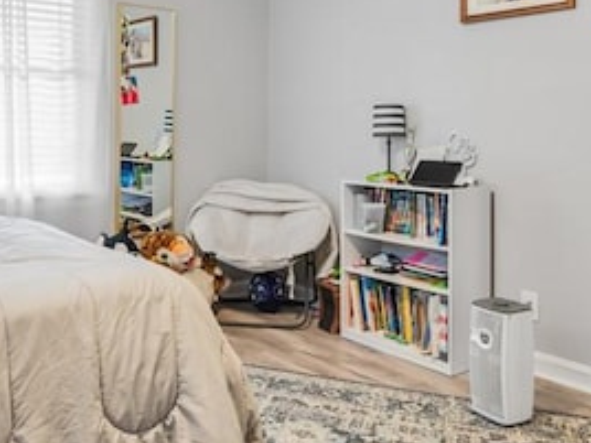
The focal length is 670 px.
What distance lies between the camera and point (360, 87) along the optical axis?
12.7ft

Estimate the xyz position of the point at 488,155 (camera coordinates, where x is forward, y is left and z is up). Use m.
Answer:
(3.34, -0.90, 0.33)

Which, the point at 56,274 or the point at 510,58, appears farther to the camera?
the point at 510,58

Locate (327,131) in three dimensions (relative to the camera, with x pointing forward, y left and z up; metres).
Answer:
(4.08, -0.18, 0.55)

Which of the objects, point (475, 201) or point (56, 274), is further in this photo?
point (475, 201)

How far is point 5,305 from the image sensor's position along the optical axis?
153cm

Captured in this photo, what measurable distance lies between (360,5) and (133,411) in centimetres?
281

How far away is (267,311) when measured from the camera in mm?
4063

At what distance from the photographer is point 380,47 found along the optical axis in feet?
12.3

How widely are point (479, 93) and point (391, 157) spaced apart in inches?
23.3

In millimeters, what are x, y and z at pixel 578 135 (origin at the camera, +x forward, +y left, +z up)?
(3031, -1184, 380)

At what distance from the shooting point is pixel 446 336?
320 cm

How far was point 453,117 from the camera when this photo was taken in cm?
346

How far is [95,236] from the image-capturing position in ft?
11.9

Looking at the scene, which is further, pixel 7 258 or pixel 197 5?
pixel 197 5

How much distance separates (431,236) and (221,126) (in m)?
1.55

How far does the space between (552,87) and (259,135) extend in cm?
190

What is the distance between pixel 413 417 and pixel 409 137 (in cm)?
153

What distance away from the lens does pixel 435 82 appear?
11.5 feet

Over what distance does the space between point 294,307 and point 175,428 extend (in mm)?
2442

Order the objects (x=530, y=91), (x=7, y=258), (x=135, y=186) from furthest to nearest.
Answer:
(x=135, y=186)
(x=530, y=91)
(x=7, y=258)

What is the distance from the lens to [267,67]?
14.4ft

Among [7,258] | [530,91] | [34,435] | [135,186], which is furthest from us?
[135,186]
